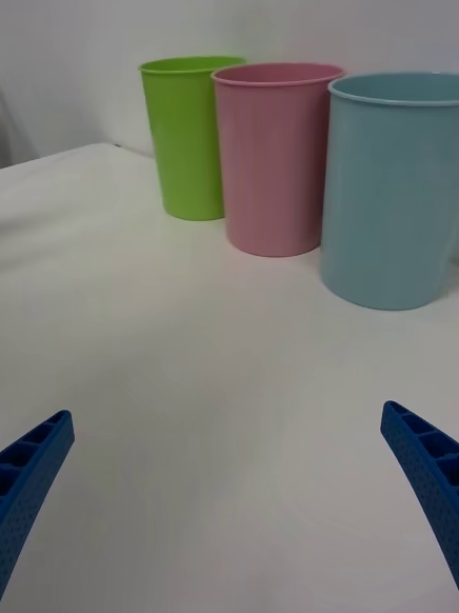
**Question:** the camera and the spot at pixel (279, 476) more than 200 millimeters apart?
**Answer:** yes

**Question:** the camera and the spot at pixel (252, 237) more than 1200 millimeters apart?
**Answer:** no

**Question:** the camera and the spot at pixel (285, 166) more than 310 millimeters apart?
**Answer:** yes

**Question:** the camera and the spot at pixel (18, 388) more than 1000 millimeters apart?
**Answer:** no

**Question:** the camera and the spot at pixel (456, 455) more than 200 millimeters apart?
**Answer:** no

